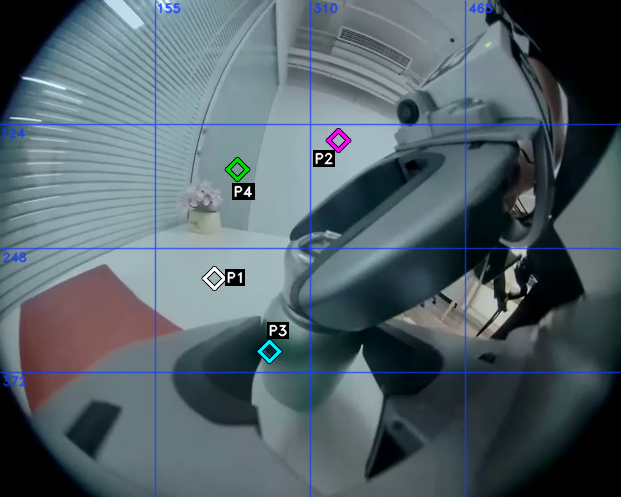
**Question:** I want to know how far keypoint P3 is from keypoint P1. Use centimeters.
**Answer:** 25.5 cm.

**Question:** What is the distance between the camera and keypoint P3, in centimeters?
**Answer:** 6.3 cm.

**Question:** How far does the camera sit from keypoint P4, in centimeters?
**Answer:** 101.8 cm.

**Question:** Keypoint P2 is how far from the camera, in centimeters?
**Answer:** 169.2 cm.

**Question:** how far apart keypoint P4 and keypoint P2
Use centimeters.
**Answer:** 142.1 cm.

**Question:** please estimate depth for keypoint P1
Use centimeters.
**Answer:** 25.5 cm.

